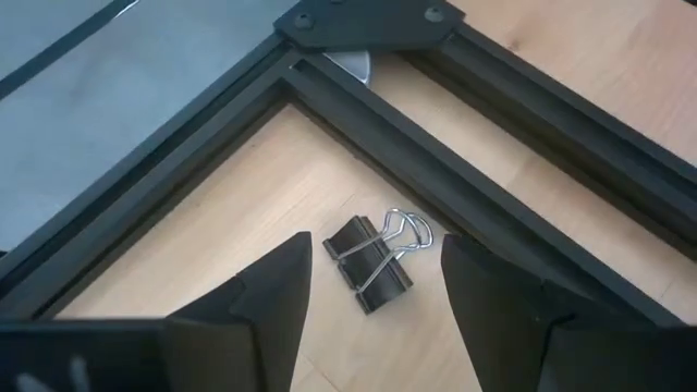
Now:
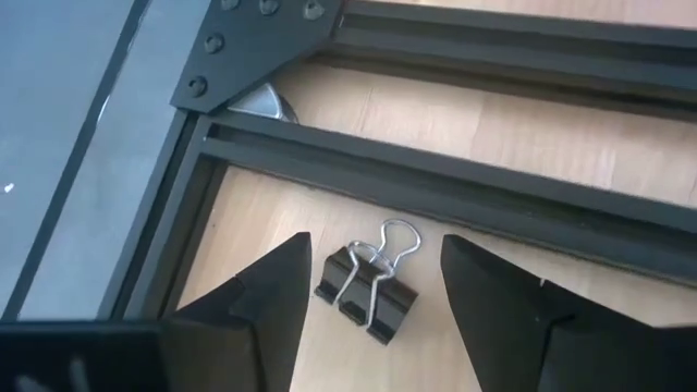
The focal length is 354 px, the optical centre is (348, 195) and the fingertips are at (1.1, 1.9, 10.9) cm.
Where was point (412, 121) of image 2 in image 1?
[466, 145]
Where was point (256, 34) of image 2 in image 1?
[377, 8]
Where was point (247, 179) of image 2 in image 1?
[301, 122]
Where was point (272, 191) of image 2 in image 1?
[321, 142]
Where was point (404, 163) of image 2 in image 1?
[455, 170]
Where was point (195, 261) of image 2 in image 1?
[220, 167]
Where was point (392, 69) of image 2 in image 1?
[468, 96]
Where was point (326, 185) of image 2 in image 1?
[377, 157]
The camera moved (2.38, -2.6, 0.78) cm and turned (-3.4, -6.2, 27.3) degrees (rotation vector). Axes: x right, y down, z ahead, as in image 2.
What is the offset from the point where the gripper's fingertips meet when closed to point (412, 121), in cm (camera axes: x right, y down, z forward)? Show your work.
In image 1: (466, 145)
Lens distortion: small
With the camera's turn undone = (466, 145) rotated by (3.4, 6.2, -27.3) degrees = (467, 61)
Disparity in y = 61 − 121 = -60 px
Pixels from centre = 61 − 195 = -134 px
Depth = (focal length × move down − pixels from centre × move ahead) ÷ disparity = (354 × (-2.6) − (-134) × 0.78) ÷ (-60) = (-920.4 − (-104.52)) ÷ (-60) = -815.88 ÷ (-60) = 13.6 cm
Right of the camera = (x − centre x) × depth ÷ focal length = (412 − 348) × 13.6 ÷ 354 = 2.5 cm
Down from the camera = (y − centre y) × depth ÷ focal length = (121 − 195) × 13.6 ÷ 354 = -2.8 cm
From the fingertips = (right, down, depth) − fingertips = (2.5, -2.8, 13.6) − (1.1, 1.9, 10.9) = (1.4, -4.7, 2.7) cm
Would closing now pinch that exact spot? no
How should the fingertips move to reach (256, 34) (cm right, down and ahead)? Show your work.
In image 1: (377, 8)
Lens distortion: small
With the camera's turn undone = (377, 8) rotated by (3.4, 6.2, -27.3) degrees = (318, -20)
Disparity in x = 318 − 256 = 62 px
Pixels from centre = 318 − 348 = -30 px
Depth = (focal length × move right − pixels from centre × move ahead) ÷ disparity = (354 × 2.38 − (-30) × 0.78) ÷ 62 = (842.52 − (-23.4)) ÷ 62 = 865.92 ÷ 62 = 14.0 cm
Right of the camera = (x − centre x) × depth ÷ focal length = (256 − 348) × 14.0 ÷ 354 = -3.6 cm
Down from the camera = (y − centre y) × depth ÷ focal length = (34 − 195) × 14.0 ÷ 354 = -6.4 cm
From the fingertips = (right, down, depth) − fingertips = (-3.6, -6.4, 14.0) − (1.1, 1.9, 10.9) = (-4.7, -8.3, 3.1) cm
Would closing now pinch that exact spot? no
